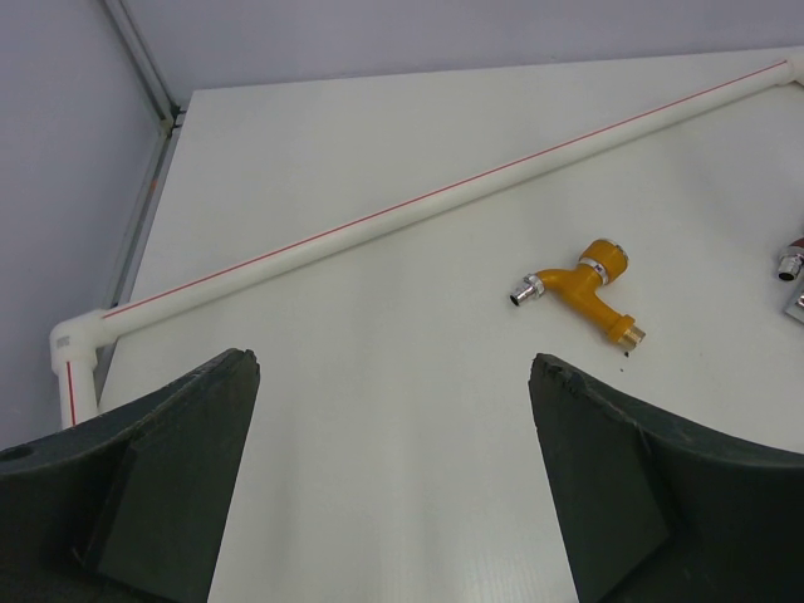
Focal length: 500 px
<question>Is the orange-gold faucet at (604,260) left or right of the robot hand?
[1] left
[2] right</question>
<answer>2</answer>
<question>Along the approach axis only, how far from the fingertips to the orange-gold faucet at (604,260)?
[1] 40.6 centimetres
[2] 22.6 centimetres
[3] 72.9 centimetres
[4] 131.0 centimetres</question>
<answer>2</answer>
